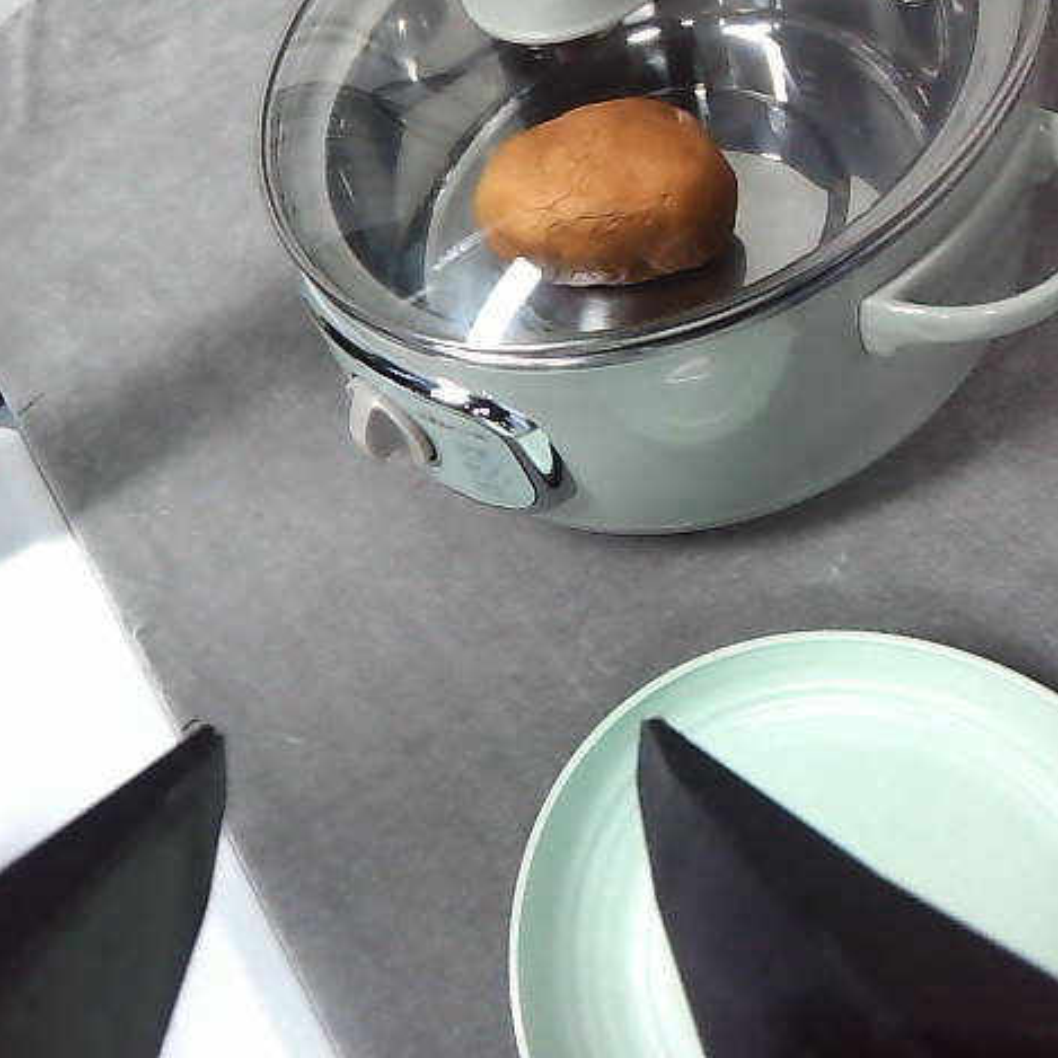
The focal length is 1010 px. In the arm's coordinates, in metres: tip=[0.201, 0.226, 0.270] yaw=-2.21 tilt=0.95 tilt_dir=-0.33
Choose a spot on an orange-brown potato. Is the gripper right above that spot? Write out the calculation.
Orange-brown potato: at (610, 190)
Where the gripper would land: (730, 971)
Gap right in the picture ≈ 0.007 m (as if seen from straight overhead; perspective puts the point's pixel left of the landing spot)
Gap up in the picture ≈ 0.228 m
Picture right, in the arm's axes = (cos(yaw), sin(yaw)) = (cos(-2.21), sin(-2.21)) = (-0.597, -0.803)
Picture up, in the arm's axes = (-sin(yaw), cos(yaw)) = (0.803, -0.597)
Move = gap right × picture right + gap up × picture up = 0.007 × (-0.597, -0.803) + 0.228 × (0.803, -0.597) = (0.179, -0.142) m
Target = tip + move = (0.201, 0.226) + (0.179, -0.142) = (0.380, 0.084) m
Distance to move = √(0.179² + (-0.142)²) = 0.228 m
Lined up (within 0.02 m)? 0.228 ≥ 0.02, so no
